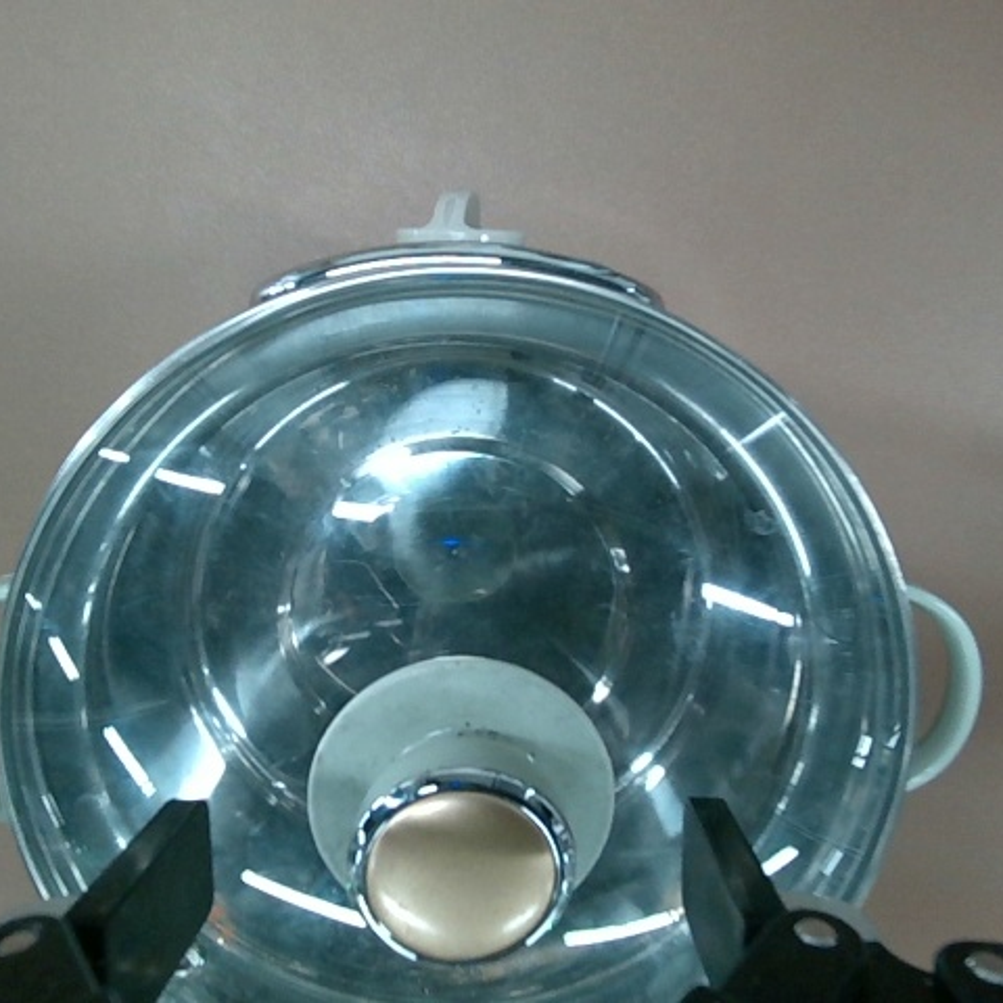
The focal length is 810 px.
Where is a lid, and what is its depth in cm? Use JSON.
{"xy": [467, 450], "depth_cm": 21.3}
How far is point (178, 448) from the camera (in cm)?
20.2
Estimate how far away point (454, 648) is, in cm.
22.0
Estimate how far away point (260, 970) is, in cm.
22.1
